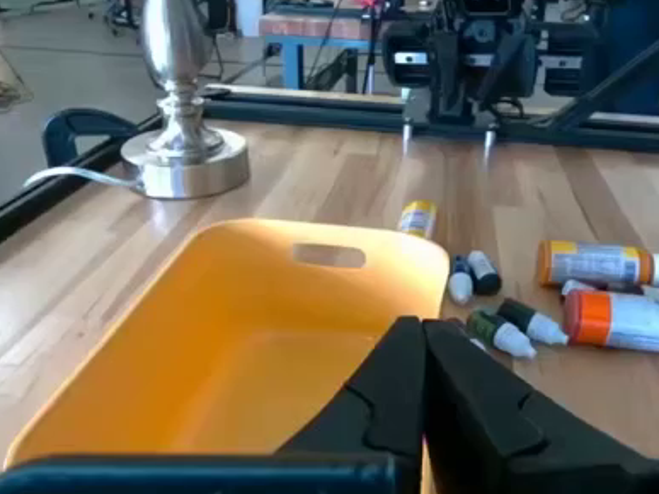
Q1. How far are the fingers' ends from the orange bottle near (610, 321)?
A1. approx 10.9 in

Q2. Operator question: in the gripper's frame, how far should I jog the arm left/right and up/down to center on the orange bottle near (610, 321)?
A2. right 5.4 in and down 4.1 in

